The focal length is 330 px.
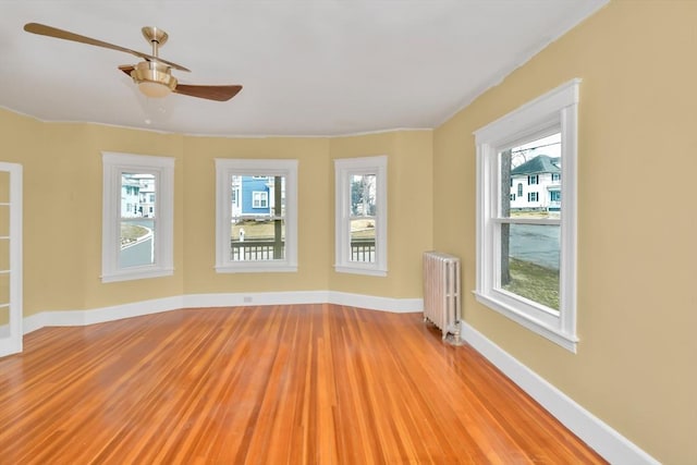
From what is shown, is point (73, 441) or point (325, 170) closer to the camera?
point (73, 441)

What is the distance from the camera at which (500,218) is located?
3.11m

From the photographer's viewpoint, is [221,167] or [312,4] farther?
[221,167]

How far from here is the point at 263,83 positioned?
119 inches

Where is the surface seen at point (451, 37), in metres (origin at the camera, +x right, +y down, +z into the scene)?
(0.71, -1.34, 2.28)

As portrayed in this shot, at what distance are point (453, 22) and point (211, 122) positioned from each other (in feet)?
10.8

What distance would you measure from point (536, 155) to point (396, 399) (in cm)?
218

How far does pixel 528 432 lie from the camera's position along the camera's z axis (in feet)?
6.88

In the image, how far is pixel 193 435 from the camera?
208 cm

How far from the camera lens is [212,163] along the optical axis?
4.96 m

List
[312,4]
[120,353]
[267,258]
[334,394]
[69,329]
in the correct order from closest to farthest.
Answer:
1. [312,4]
2. [334,394]
3. [120,353]
4. [69,329]
5. [267,258]

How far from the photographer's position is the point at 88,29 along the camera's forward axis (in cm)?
218

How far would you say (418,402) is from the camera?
242 cm

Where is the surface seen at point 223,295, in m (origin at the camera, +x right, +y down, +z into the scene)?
(-1.89, 0.96, 5.03)

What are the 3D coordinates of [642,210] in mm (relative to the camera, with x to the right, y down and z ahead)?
(1486, -110, 1677)

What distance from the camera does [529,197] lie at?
275 cm

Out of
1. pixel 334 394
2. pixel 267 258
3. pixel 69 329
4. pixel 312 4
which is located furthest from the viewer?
pixel 267 258

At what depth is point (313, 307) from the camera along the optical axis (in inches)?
195

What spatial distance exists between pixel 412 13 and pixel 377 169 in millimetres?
2823

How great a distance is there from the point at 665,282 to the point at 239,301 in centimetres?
479

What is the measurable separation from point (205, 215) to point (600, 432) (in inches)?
194

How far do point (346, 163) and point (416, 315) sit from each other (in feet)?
7.89
